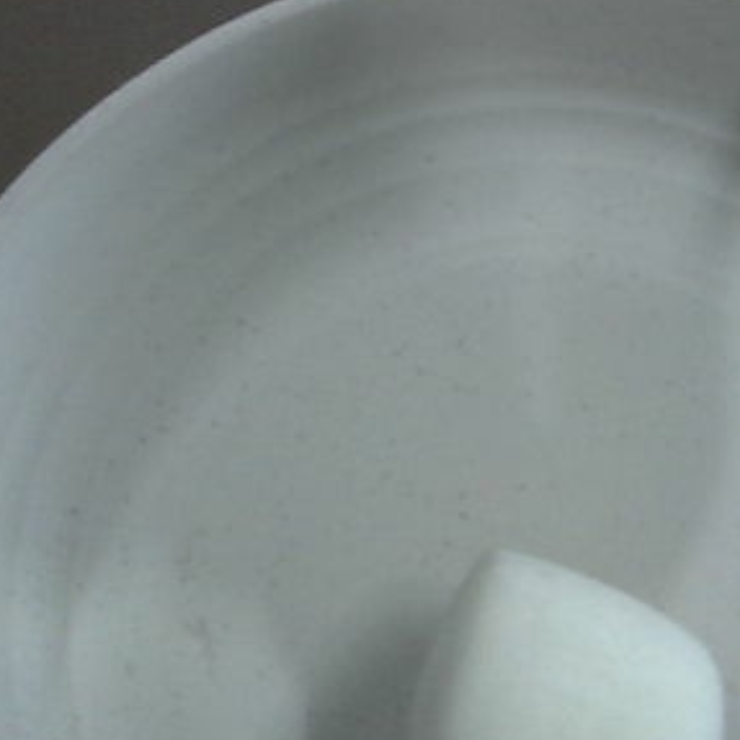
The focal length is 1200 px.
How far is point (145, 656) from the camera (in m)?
0.18
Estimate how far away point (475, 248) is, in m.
0.19
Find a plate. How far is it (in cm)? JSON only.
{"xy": [256, 424], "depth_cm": 18.8}
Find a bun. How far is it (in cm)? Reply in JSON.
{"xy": [571, 697], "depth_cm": 14.2}
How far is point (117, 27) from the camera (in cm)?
19.5
